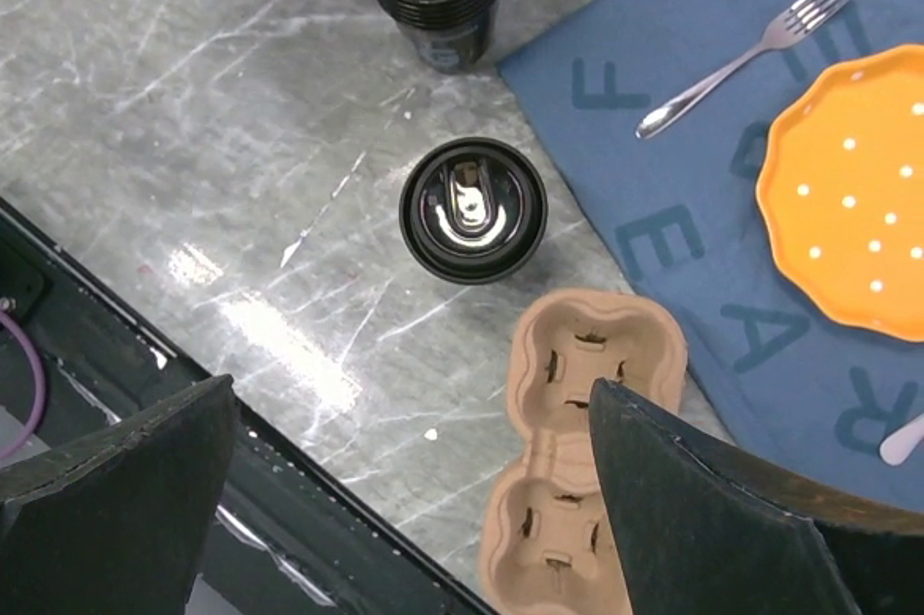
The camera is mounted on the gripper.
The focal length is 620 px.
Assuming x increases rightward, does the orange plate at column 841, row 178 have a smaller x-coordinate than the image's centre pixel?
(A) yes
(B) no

(B) no

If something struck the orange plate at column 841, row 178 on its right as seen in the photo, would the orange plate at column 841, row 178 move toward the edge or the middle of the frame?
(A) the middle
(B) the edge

(A) the middle

